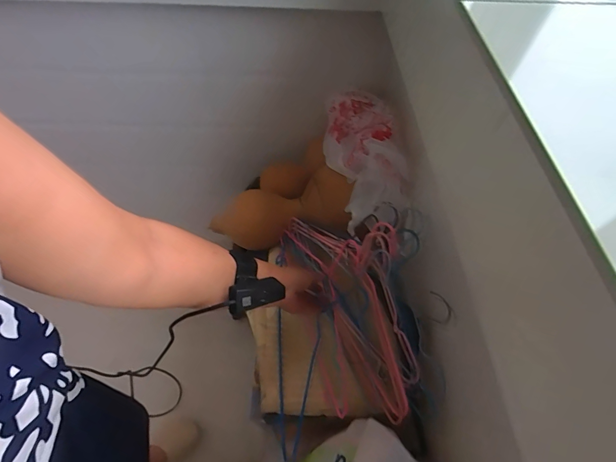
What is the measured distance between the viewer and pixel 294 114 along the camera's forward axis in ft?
2.740

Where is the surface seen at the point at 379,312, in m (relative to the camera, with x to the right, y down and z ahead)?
(0.123, 0.139, 0.599)

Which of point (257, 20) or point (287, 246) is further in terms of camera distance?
point (287, 246)

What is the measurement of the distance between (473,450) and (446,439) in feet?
0.125

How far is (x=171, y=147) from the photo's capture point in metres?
0.909

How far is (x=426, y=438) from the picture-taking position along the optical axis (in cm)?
55.4

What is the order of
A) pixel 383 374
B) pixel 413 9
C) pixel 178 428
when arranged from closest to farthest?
pixel 413 9
pixel 383 374
pixel 178 428

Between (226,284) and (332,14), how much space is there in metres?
0.512

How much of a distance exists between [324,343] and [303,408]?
0.115 metres

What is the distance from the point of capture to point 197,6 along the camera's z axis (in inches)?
26.78

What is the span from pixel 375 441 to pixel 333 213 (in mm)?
421

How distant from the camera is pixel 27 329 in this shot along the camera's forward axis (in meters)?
0.245

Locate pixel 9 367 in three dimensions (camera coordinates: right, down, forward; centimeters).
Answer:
(-20.1, 9.2, 23.5)

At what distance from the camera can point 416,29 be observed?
549mm

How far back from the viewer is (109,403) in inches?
24.50

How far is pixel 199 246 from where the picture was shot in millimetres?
406

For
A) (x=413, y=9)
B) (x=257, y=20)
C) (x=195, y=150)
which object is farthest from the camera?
(x=195, y=150)

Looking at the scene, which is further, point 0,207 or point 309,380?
point 309,380

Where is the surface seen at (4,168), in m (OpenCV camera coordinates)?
(-0.183, -0.038, 0.212)

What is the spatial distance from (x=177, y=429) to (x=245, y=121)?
0.902 meters

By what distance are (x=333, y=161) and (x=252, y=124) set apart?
27.9 cm

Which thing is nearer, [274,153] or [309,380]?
[309,380]

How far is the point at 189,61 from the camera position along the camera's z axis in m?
0.764
